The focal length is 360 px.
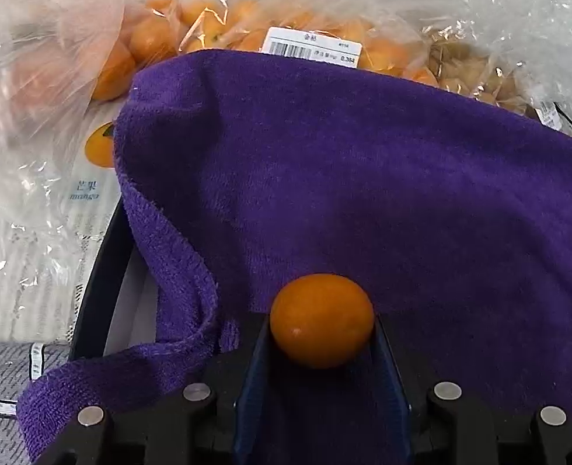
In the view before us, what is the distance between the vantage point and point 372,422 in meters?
0.115

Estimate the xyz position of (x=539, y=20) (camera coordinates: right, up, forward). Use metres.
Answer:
(0.196, 0.170, 0.195)

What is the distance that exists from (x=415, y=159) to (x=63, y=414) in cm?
19.3

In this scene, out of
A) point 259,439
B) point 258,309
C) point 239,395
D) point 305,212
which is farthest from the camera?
point 305,212

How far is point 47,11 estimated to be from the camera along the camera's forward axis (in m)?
0.150

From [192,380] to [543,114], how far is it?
0.840 feet

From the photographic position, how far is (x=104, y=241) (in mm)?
111

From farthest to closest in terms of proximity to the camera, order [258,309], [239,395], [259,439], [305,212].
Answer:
[305,212] → [258,309] → [259,439] → [239,395]

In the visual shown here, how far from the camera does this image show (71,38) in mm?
152

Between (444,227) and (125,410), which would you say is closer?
(125,410)

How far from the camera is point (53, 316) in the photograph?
0.128 m

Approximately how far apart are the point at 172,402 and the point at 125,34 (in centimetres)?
21.0

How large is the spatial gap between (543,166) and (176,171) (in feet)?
0.701

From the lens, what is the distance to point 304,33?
0.614ft

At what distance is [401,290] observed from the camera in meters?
0.145

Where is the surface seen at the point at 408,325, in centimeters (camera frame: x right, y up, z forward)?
(4.9, -3.8, 13.7)

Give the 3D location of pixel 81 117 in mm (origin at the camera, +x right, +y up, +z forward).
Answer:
(-91, 50, 134)

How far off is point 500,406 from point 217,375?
0.119 m

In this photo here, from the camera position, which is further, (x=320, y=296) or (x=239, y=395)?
(x=320, y=296)

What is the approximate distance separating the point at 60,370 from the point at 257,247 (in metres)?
0.091

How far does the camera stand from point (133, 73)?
0.647 feet

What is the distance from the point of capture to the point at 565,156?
179 mm

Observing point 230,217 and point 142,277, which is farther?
point 230,217
